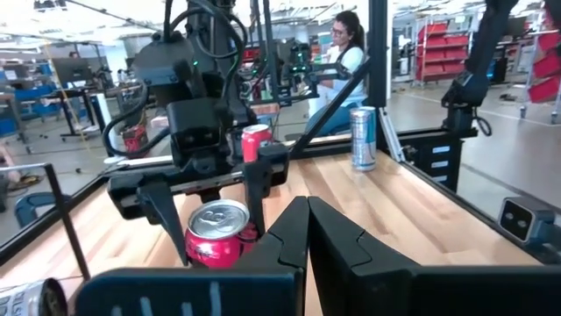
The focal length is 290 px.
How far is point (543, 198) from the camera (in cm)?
199.9
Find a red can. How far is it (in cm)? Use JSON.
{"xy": [258, 134], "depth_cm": 58.3}
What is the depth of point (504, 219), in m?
0.37
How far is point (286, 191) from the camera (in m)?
0.58
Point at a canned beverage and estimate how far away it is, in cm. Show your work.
Location: (363, 114)
Endpoints: (362, 107), (362, 170)
Size in the image = 170 − 107 = 63 px
True size ≈ 13.8 cm
Distance from the camera = focal length × true size / size in the image = 290 × 13.8 / 63 = 63.5 cm
